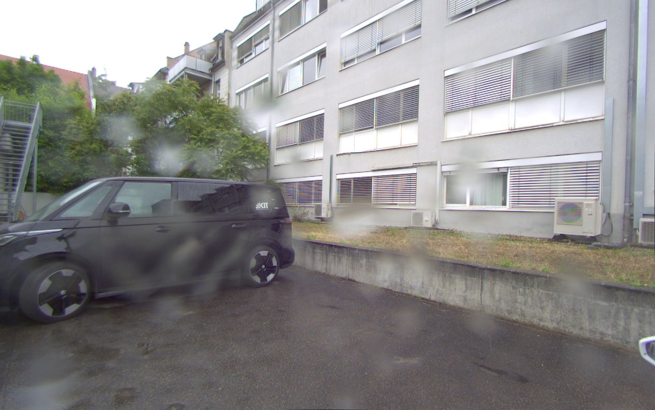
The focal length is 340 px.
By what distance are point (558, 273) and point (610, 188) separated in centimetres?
527

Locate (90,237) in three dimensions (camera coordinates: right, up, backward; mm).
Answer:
(-3169, -382, -4448)

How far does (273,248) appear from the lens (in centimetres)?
648

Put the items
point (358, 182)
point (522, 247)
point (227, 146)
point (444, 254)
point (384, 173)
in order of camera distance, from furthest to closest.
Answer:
point (227, 146) > point (358, 182) > point (384, 173) > point (522, 247) > point (444, 254)

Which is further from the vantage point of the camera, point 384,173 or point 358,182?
point 358,182

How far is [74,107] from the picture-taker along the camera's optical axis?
1803 centimetres

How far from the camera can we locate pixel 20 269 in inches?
167

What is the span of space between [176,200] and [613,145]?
957 cm

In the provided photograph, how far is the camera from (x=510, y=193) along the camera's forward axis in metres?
9.72

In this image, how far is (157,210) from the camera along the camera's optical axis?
5.08 meters

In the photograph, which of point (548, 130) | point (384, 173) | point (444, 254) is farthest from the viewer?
point (384, 173)

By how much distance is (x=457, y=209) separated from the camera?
35.5 feet

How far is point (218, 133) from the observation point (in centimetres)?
1582

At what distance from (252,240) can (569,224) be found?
7.57 metres

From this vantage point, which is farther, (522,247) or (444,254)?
(522,247)

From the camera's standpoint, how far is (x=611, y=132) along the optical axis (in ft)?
26.2

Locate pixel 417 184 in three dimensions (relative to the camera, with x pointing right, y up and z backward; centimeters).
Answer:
(310, 77, -1194)

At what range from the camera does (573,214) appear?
8.20 metres

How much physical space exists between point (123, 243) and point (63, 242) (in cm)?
66

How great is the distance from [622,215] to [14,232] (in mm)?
11131

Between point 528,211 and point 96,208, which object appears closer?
point 96,208

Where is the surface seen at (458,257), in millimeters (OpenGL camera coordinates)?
(2043, -765, -5341)

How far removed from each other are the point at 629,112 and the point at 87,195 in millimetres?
10814
